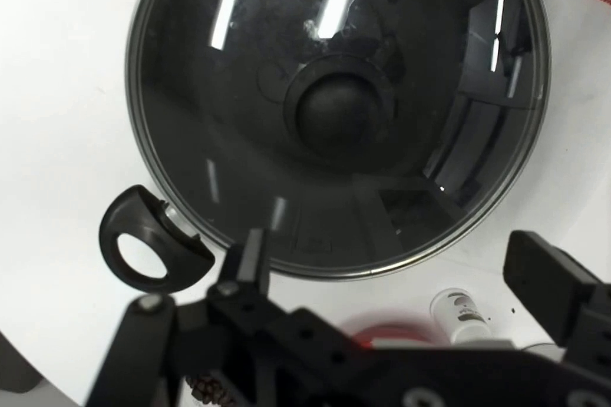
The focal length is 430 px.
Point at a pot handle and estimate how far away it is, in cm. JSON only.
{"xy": [135, 217], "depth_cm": 29.3}
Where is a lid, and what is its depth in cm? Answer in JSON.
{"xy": [391, 157], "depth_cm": 35.8}
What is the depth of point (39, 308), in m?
0.448
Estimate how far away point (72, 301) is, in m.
0.445
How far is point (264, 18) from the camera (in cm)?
32.7
